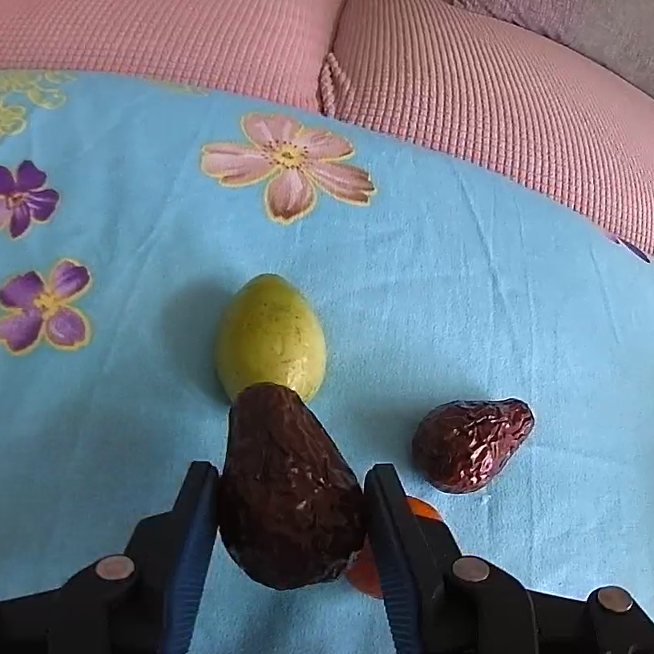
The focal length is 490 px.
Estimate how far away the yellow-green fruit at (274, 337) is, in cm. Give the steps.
Physical span ≈ 3.8 cm
Opposite edges: (215, 335), (325, 339)
Span in pixels = √((325 − 215)² + (339 − 335)²) = 110 px
Depth = focal length × physical span / span in pixels = 490 × 3.8 / 110 = 16.9 cm
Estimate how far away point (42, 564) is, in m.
0.130
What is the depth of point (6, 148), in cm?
20.6
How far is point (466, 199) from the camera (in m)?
0.259
